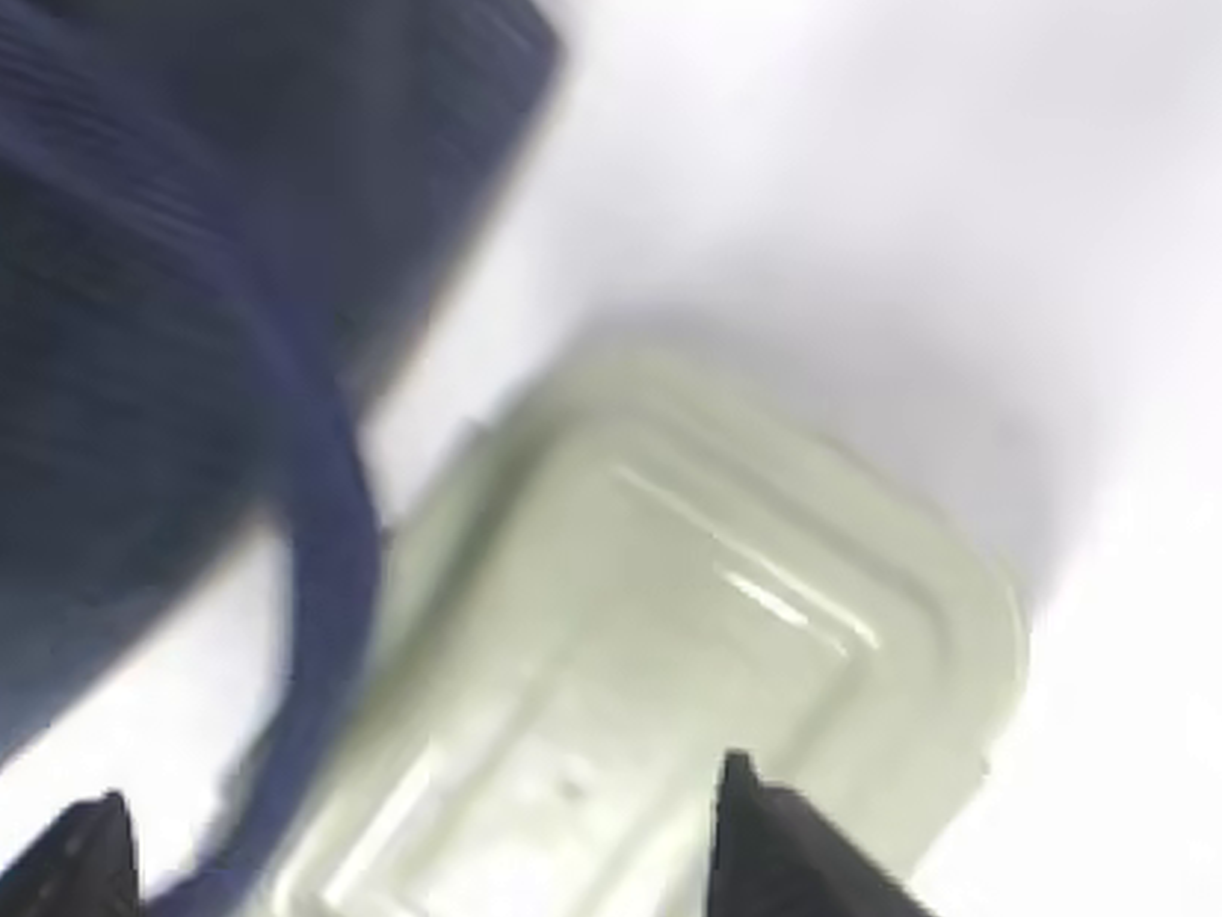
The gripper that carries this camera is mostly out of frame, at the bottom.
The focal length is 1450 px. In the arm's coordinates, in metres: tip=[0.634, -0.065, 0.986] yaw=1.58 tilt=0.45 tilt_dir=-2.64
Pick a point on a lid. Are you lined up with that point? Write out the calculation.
Lid: pixel (637, 785)
Where the gripper would land: (578, 703)
Error right in the picture: about 0.010 m
Error up in the picture: about -0.014 m
Picture right, in the arm's axes = (cos(yaw), sin(yaw)) = (cos(1.58), sin(1.58)) = (-0.009, 1.000)
Picture up, in the arm's axes = (-sin(yaw), cos(yaw)) = (-1.000, -0.009)
Move = error right * picture right + error up * picture up = 0.010 * (-0.009, 1.000) + (-0.014) * (-1.000, -0.009) = (0.014, 0.010) m
Goal = tip + move = (0.634, -0.065) + (0.014, 0.010) = (0.648, -0.055) m
Length of the move = sqrt(0.014^2 + 0.010^2) = 0.017 m
Lined up (within 0.02 m)? 0.017 < 0.02, so yes
